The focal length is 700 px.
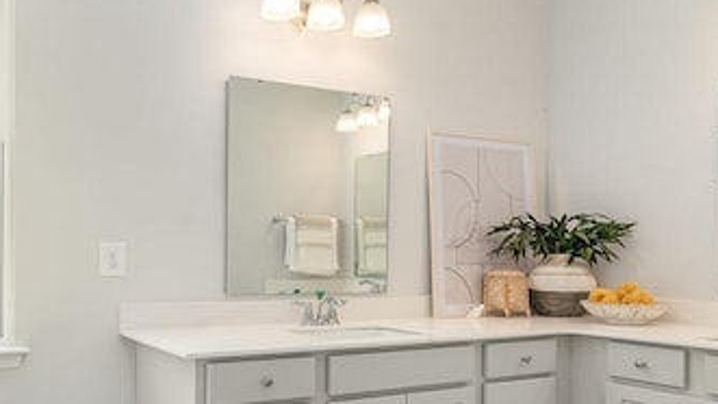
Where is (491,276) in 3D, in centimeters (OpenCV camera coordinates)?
(60, 36, 343)

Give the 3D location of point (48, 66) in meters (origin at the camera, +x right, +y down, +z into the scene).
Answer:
(-1.07, -0.47, 2.34)

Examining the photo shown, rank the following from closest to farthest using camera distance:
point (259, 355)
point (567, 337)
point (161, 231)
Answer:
1. point (259, 355)
2. point (161, 231)
3. point (567, 337)

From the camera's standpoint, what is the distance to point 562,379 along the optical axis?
3.00 meters

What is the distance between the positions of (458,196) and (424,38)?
75 centimetres

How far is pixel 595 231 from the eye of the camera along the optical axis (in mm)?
3422

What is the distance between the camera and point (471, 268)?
3477 mm

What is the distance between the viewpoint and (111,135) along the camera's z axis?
2467 mm

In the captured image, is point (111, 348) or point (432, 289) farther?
point (432, 289)

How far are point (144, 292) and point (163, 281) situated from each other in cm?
9

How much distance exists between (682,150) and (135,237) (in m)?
2.36

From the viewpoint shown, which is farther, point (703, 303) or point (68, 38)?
point (703, 303)

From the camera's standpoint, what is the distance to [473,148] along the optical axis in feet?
11.7

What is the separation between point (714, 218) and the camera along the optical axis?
3.20 meters

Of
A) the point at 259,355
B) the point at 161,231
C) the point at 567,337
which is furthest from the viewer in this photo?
the point at 567,337

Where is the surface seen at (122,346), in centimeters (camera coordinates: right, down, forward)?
(-86, 53, 245)

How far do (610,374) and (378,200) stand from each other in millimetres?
1143

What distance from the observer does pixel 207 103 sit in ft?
8.89

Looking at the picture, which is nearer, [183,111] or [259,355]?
[259,355]

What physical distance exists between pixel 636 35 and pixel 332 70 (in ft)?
4.74

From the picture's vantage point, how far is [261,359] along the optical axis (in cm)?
213

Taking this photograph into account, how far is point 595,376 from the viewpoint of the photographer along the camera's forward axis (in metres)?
2.93

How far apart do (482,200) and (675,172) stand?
80 cm
